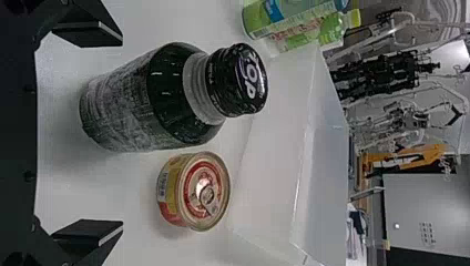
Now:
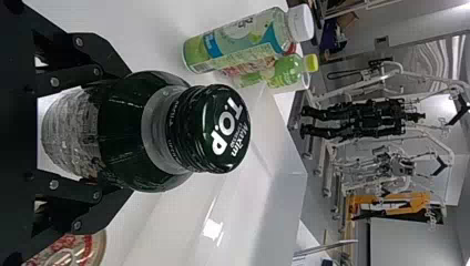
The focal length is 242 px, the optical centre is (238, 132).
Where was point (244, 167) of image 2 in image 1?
[294, 125]
